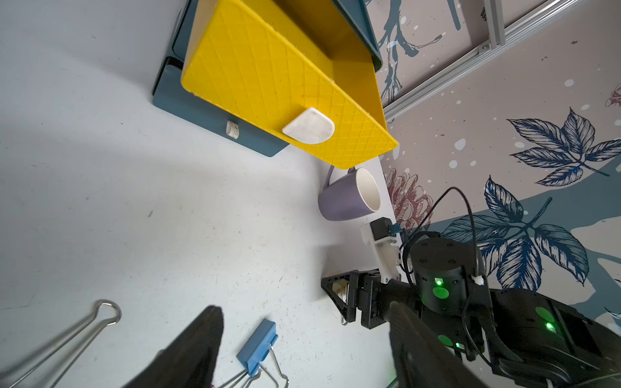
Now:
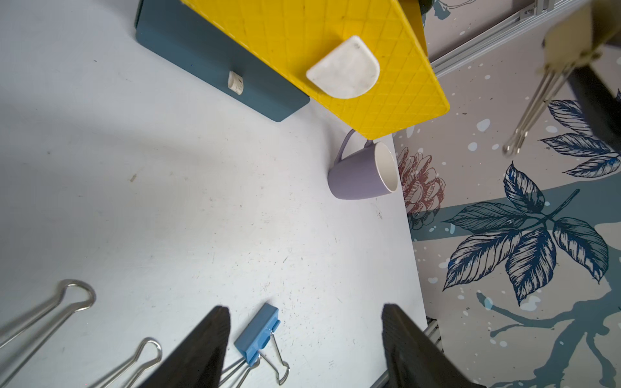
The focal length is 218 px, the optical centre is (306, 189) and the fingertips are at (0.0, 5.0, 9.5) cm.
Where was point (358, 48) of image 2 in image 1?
[315, 114]
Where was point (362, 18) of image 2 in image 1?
[315, 95]
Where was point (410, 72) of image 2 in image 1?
[359, 123]
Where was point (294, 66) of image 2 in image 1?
[274, 125]
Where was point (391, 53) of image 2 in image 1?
[341, 112]
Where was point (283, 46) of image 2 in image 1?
[264, 114]
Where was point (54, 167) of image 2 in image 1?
[90, 209]
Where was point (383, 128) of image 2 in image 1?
[351, 160]
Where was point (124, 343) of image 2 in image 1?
[142, 355]
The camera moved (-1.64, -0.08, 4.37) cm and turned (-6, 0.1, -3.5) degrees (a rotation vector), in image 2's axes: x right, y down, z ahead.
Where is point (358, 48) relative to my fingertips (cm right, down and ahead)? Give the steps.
Match in image 1: (315, 114)
Lens distortion: small
Corrected for the turn = (315, 114) rotated by (6, -0.1, 3.5) degrees = (320, 88)
Disparity in y = 88 − 48 = 40 px
Pixels from centre = 88 − 189 = -101 px
Depth = (focal length × move down − pixels from centre × move ahead) / disparity = (218 × (-0.08) − (-101) × 4.37) / 40 = (-17.44 − (-441.37)) / 40 = 423.93 / 40 = 10.6 cm
Right of the camera ≈ 2.5 cm
Down from the camera ≈ -6.4 cm
From the fingertips = (right, down, depth) − fingertips = (2.5, -6.4, 10.6) − (0.0, 5.0, 9.5) = (2.5, -11.4, 1.1) cm
If I closed now, would that point be between the fingertips? no
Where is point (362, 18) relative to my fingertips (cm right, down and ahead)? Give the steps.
Match in image 1: (315, 95)
Lens distortion: small
Corrected for the turn = (315, 95) rotated by (6, -0.1, 3.5) degrees = (322, 67)
Disparity in y = 67 − 18 = 49 px
Pixels from centre = 67 − 189 = -122 px
Depth = (focal length × move down − pixels from centre × move ahead) / disparity = (218 × (-0.08) − (-122) × 4.37) / 49 = (-17.44 − (-533.14)) / 49 = 515.7 / 49 = 10.5 cm
Right of the camera ≈ 2.7 cm
Down from the camera ≈ -7.7 cm
From the fingertips = (right, down, depth) − fingertips = (2.7, -7.7, 10.5) − (0.0, 5.0, 9.5) = (2.7, -12.7, 1.0) cm
If I closed now, would that point be between the fingertips? no
